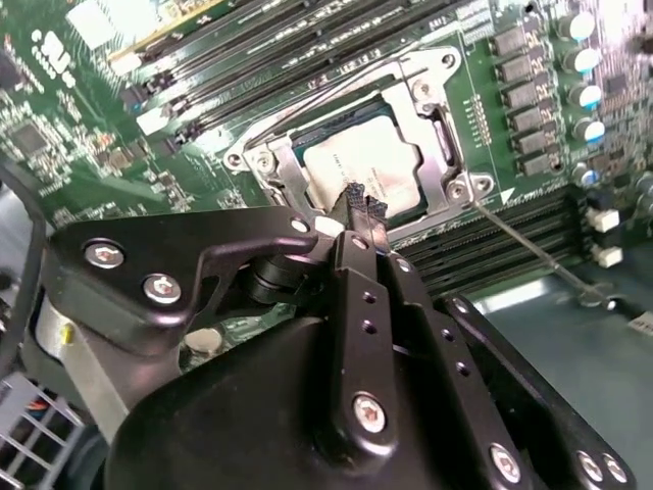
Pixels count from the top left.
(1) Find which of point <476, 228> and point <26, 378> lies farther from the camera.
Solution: point <26, 378>
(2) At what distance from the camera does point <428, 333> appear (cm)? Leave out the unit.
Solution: 9.1
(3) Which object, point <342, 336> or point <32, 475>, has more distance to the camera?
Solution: point <32, 475>
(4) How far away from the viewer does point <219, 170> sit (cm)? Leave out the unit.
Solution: 17.6
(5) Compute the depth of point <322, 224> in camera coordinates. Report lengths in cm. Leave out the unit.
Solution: 13.2
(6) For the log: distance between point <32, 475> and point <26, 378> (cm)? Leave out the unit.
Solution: 4.8
